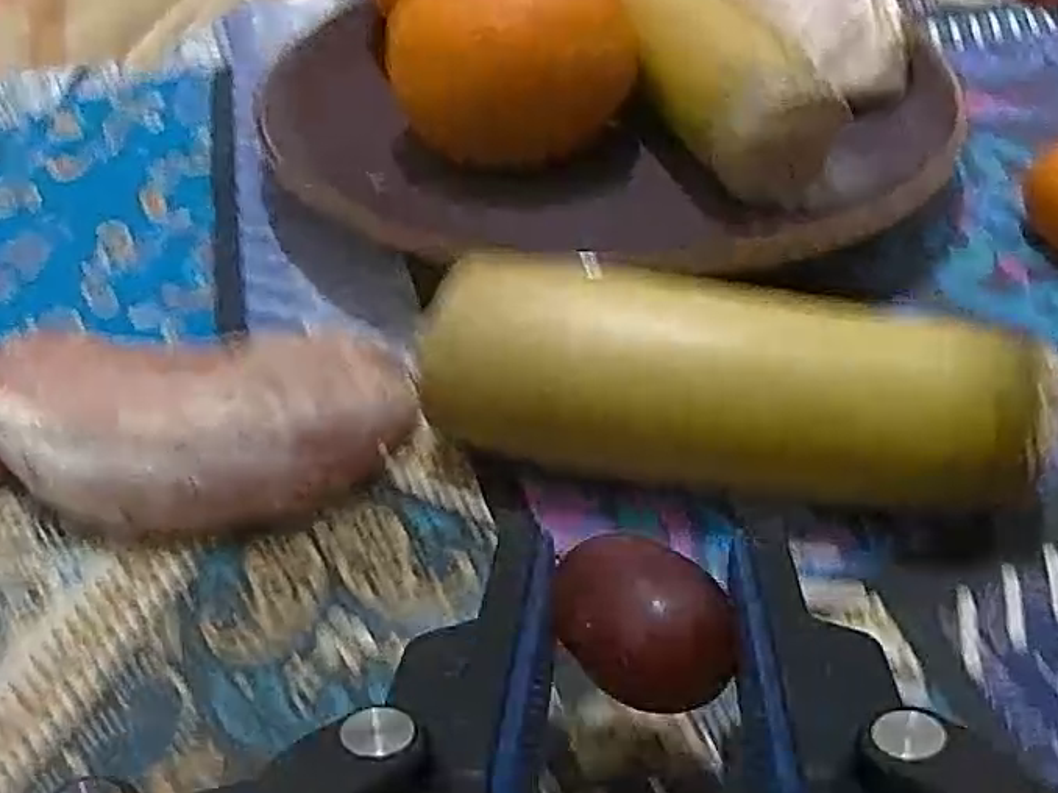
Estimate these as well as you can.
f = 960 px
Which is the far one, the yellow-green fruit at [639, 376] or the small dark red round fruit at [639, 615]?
yellow-green fruit
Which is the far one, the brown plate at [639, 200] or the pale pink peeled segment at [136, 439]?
brown plate
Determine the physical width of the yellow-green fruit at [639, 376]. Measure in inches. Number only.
1.4
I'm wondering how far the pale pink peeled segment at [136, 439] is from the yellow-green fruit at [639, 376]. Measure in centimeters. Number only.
9.0
